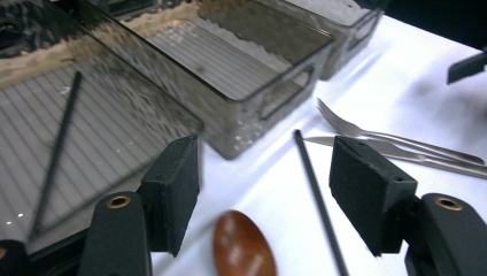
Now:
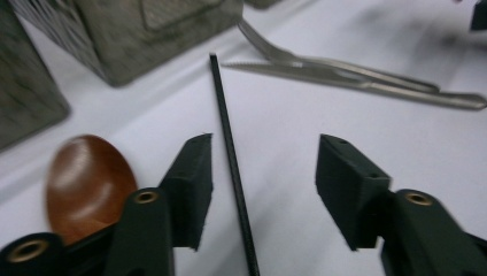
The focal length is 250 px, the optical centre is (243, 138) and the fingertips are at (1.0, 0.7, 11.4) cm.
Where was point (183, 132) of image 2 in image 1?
[287, 201]
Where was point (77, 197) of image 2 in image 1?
[228, 252]
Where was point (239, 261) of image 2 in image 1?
out of view
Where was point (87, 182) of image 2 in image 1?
[231, 243]
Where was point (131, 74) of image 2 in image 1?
[241, 150]
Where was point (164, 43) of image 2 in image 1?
[265, 124]
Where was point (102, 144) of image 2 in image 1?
[243, 217]
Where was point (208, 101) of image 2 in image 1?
[300, 173]
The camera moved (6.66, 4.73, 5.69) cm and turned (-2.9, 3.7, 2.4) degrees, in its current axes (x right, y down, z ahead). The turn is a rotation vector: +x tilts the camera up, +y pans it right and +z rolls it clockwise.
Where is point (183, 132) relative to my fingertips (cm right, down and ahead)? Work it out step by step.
In image 1: (287, 201)
Lens distortion: small
Corrected for the turn = (287, 201) rotated by (2.9, -3.7, -2.4) degrees = (272, 186)
Shift in x = 272 - 183 = 89 px
Pixels from centre = 272 - 243 = 29 px
Depth = (focal length * move right - pixels from centre * move ahead) / shift = (250 * 6.66 - 29 * 5.69) / 89 = (1665 - 165.01) / 89 = 1499.99 / 89 = 16.9 cm
Right of the camera = (x - centre x) * depth / focal length = (183 - 243) * 16.9 / 250 = -4.1 cm
Down from the camera = (y - centre y) * depth / focal length = (132 - 138) * 16.9 / 250 = -0.4 cm
From the fingertips = (right, down, depth) - fingertips = (-4.1, -0.4, 16.9) - (1.0, 0.7, 11.4) = (-5.1, -1.1, 5.5) cm
If I closed now, would that point be between the fingertips? no
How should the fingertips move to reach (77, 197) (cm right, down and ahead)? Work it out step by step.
In image 1: (228, 252)
Lens distortion: small
Corrected for the turn = (228, 252) rotated by (2.9, -3.7, -2.4) degrees = (217, 238)
Shift in x = 217 - 77 = 140 px
Pixels from centre = 217 - 243 = -26 px
Depth = (focal length * move right - pixels from centre * move ahead) / shift = (250 * 6.66 - (-26) * 5.69) / 140 = (1665 - (-147.94)) / 140 = 1812.94 / 140 = 12.9 cm
Right of the camera = (x - centre x) * depth / focal length = (77 - 243) * 12.9 / 250 = -8.6 cm
Down from the camera = (y - centre y) * depth / focal length = (197 - 138) * 12.9 / 250 = 3.0 cm
From the fingertips = (right, down, depth) - fingertips = (-8.6, 3.0, 12.9) - (1.0, 0.7, 11.4) = (-9.6, 2.3, 1.5) cm
If I closed now, would that point be between the fingertips? no
